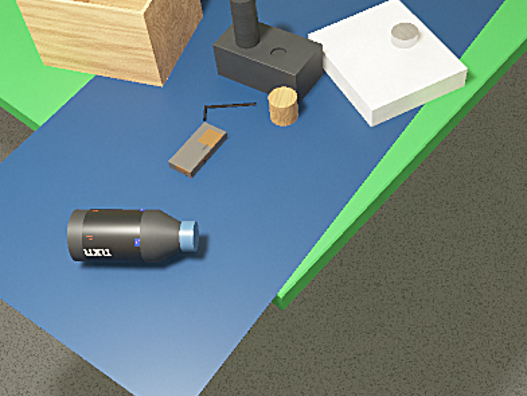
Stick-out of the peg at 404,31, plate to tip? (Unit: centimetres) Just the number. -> 1.2
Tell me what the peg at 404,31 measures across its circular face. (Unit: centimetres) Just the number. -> 3.0
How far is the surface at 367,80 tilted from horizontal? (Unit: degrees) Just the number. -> 0
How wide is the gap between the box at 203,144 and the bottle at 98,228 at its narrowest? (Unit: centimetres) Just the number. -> 7.0
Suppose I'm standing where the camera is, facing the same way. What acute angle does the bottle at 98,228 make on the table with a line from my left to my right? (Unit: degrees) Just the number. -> 4
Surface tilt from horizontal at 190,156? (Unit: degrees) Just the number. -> 0
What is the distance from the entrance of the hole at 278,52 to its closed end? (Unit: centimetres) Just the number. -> 0.3
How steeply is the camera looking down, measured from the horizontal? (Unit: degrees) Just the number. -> 52
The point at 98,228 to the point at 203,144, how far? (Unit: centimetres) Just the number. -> 16.7
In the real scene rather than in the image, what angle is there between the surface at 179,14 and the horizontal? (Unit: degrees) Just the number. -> 90
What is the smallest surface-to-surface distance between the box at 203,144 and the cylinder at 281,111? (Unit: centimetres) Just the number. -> 5.4
